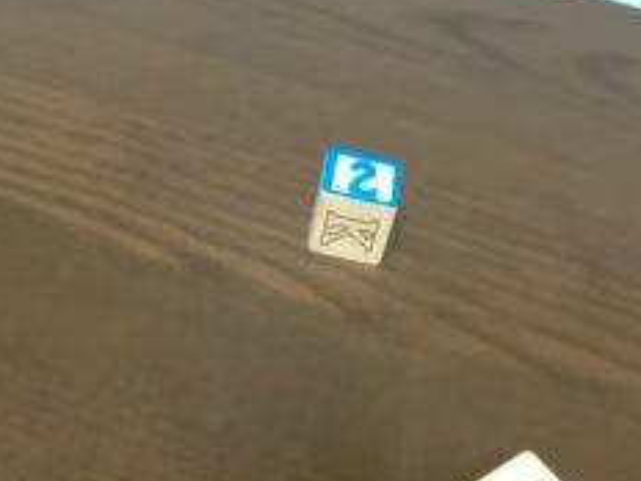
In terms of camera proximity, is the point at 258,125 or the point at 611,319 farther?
the point at 258,125

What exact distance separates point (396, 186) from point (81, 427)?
5.54 inches

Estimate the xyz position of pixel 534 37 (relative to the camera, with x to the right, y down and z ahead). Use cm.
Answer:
(12.5, -11.8, 52.0)

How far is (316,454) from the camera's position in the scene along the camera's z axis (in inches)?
10.99

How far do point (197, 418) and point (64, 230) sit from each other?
95mm

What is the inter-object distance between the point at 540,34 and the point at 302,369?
0.31m

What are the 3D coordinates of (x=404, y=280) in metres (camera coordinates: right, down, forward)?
(0.033, 0.015, 0.346)

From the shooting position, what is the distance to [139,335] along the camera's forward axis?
30.2 centimetres

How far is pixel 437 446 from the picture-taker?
29.0 cm

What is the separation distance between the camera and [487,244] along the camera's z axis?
0.37m

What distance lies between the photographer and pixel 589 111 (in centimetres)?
46.6

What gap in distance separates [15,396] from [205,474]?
6.3 centimetres

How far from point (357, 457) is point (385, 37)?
27.3cm

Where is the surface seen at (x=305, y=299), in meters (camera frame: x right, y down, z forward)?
(-0.005, 0.022, 0.329)

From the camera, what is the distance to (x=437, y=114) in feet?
1.44

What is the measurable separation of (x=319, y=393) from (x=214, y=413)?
0.117 ft

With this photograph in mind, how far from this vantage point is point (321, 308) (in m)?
0.33

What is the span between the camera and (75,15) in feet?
1.47

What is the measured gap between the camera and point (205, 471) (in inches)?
10.55
